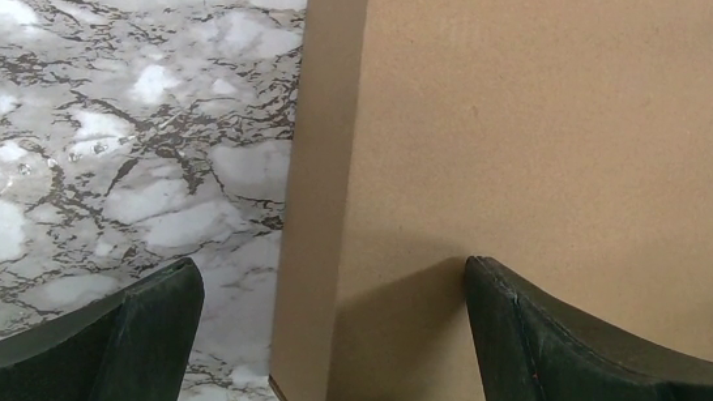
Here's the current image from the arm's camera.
Left or right of the claw is the brown cardboard box near column 533, row 81? Format: JSON
Answer:
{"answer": "right"}
What's the forward offset of the brown cardboard box near column 533, row 81 from the fingertips along the tool axis, in inches? Roughly is fine. Format: JSON
Answer:
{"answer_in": 2}
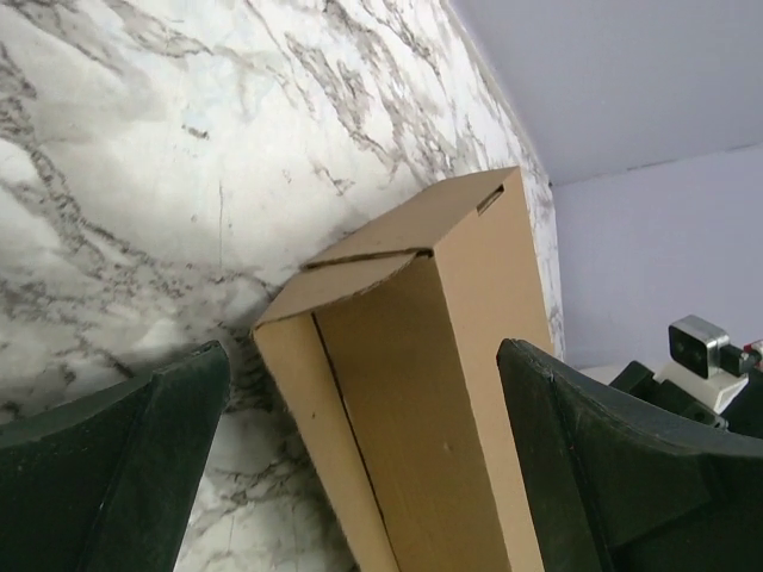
What's the forward offset of the brown cardboard box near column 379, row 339 from the fingertips along the tool axis, in inches? Roughly is fine. Format: JSON
Answer:
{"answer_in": 1}
